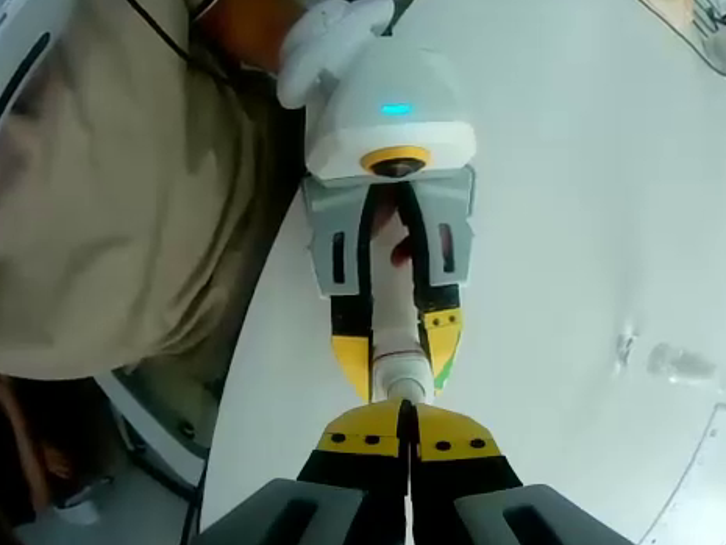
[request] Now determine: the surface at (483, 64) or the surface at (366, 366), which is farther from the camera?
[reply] The surface at (483, 64)
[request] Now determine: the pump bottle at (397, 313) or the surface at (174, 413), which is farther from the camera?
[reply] The surface at (174, 413)
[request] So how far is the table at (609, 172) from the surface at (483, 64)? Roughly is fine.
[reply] About 6 inches
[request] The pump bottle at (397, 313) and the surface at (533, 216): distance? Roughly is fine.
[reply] About 5 inches
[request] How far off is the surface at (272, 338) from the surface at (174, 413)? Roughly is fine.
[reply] About 8 inches
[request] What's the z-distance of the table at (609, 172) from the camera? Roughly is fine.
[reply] About 9 inches
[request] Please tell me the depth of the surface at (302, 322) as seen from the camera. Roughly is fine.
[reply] About 9 inches
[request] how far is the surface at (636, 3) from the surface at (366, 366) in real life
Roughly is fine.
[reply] About 22 inches
